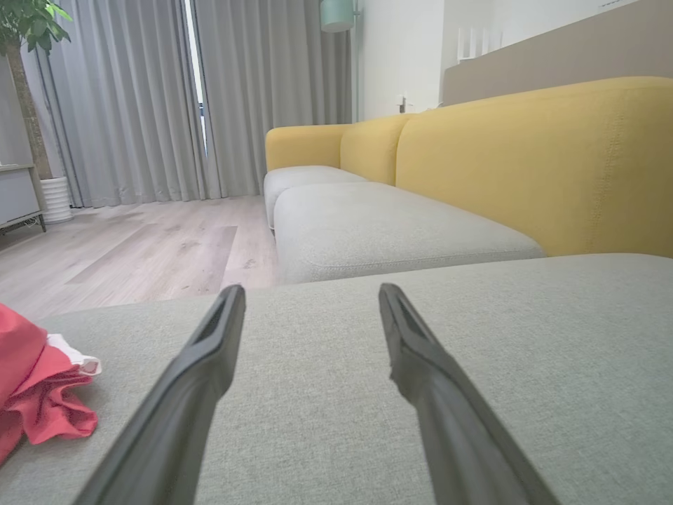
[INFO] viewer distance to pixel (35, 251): 196 centimetres
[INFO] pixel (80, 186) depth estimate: 334 centimetres
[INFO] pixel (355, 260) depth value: 69 centimetres
